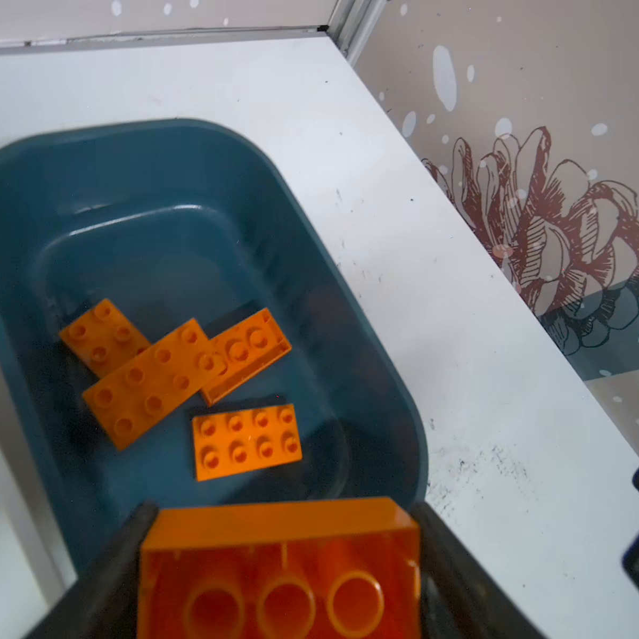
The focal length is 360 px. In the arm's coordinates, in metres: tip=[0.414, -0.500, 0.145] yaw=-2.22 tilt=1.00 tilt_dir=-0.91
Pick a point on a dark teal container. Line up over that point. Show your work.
Dark teal container: at (20, 182)
Going straight down, the gripper lands at: (281, 515)
Error right in the picture ~ -0.111 m
Error up in the picture ~ 0.138 m
Picture right, in the arm's axes = (cos(yaw), sin(yaw)) = (cos(-2.22), sin(-2.22)) = (-0.605, -0.797)
Picture up, in the arm's axes = (-sin(yaw), cos(yaw)) = (0.797, -0.605)
Move = error right * picture right + error up * picture up = -0.111 * (-0.605, -0.797) + 0.138 * (0.797, -0.605) = (0.177, 0.005) m
Target = tip + move = (0.414, -0.500) + (0.177, 0.005) = (0.591, -0.495) m
Distance to move = sqrt(0.177**2 + 0.005**2) = 0.177 m
Lined up before moving (within 0.02 m)? 0.177 >= 0.02, so no
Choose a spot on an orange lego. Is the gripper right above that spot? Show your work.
Orange lego: at (278, 553)
Going straight down, the gripper lands at: (281, 515)
Error right in the picture ~ -0.007 m
Error up in the picture ~ -0.006 m
Picture right, in the arm's axes = (cos(yaw), sin(yaw)) = (cos(-2.22), sin(-2.22)) = (-0.605, -0.797)
Picture up, in the arm's axes = (-sin(yaw), cos(yaw)) = (0.797, -0.605)
Move = error right * picture right + error up * picture up = -0.007 * (-0.605, -0.797) + (-0.006) * (0.797, -0.605) = (-0.001, 0.009) m
Target = tip + move = (0.414, -0.500) + (-0.001, 0.009) = (0.413, -0.491) m
Distance to move = sqrt((-0.001)**2 + 0.009**2) = 0.009 m
Lined up (within 0.02 m)? 0.009 < 0.02, so yes
